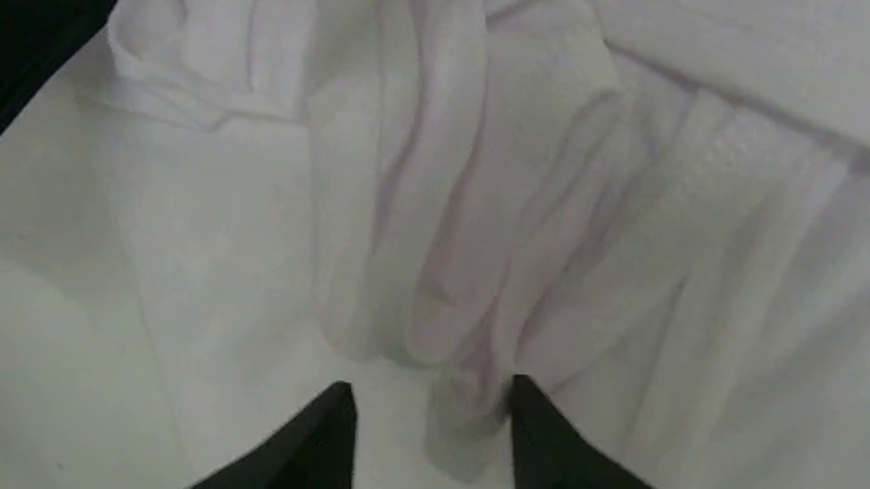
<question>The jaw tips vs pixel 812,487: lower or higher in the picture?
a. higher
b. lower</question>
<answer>a. higher</answer>
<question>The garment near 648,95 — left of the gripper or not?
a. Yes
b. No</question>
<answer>b. No</answer>
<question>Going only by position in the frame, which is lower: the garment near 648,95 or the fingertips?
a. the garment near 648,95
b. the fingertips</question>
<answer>b. the fingertips</answer>
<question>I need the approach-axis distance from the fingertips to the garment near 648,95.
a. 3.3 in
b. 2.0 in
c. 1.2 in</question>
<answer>b. 2.0 in</answer>
